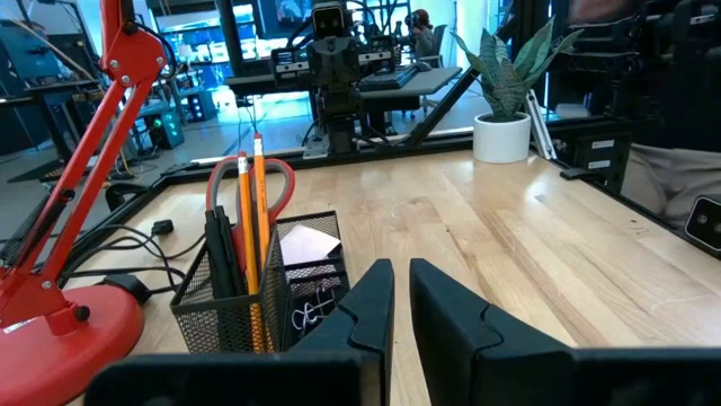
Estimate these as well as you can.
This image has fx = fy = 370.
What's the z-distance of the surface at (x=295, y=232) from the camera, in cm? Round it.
Roughly 39 centimetres from the viewpoint.

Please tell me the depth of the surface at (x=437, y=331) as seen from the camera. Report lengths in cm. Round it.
Estimated at 8 centimetres.

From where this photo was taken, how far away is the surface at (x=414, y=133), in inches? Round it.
Estimated at 29 inches.

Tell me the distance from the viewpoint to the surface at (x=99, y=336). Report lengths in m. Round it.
Approximately 0.31 metres.

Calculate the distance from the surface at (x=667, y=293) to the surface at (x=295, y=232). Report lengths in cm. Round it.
Approximately 35 centimetres.

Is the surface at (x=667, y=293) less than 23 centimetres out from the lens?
no

